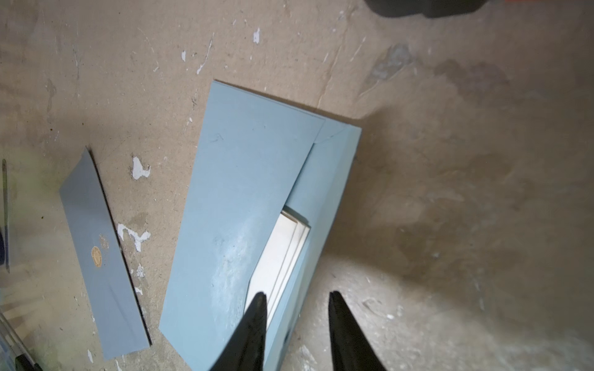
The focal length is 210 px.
If I tell the robot to shift its gripper leftward in the camera frame, will that help it reach the round gold seal located at 96,253?
Answer:
Yes
Trading the positions of the round gold seal located at 96,253 and the blue envelope located at 275,155, which of them, the round gold seal located at 96,253 or the blue envelope located at 275,155, moves to the left?
Answer:
The blue envelope
Sweeping upward from the bottom border of the picture, would the blue envelope located at 275,155 be reached before the round gold seal located at 96,253?
Answer:
No
Would the blue envelope located at 275,155 need a longer hook than the round gold seal located at 96,253 to pull it in to the camera?
Answer:
No
